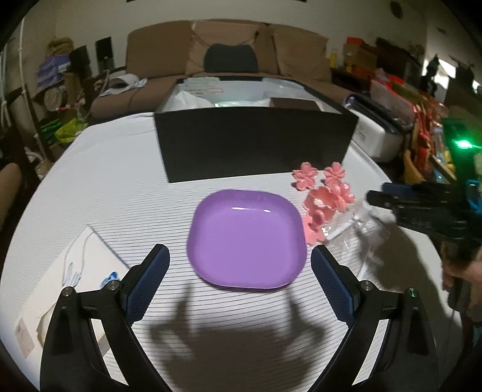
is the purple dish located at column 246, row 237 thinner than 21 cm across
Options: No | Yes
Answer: Yes
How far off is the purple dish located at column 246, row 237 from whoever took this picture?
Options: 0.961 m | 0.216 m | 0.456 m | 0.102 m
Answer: 0.216 m
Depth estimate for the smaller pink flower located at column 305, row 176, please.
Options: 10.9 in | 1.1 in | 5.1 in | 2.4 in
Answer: 10.9 in
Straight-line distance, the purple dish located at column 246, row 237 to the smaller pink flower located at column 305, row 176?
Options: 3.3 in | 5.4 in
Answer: 5.4 in
